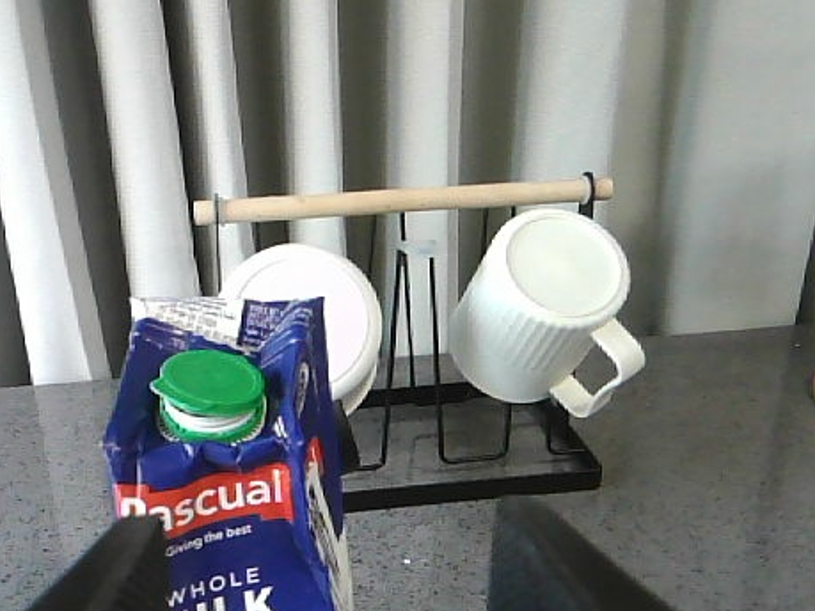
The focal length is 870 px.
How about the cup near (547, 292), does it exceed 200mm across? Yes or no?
No.

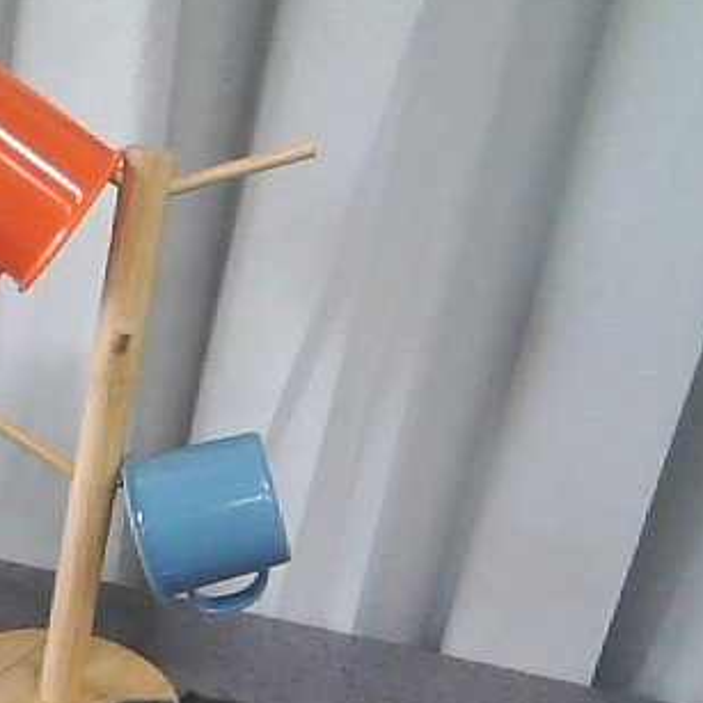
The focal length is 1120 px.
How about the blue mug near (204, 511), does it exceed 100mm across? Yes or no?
No.

